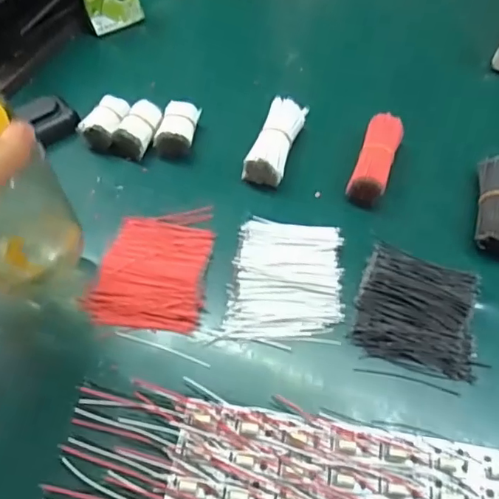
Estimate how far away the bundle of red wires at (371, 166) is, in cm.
50.1
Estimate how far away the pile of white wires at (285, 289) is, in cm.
44.6
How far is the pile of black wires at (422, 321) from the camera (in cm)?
43.0
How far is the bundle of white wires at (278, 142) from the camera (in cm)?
51.2
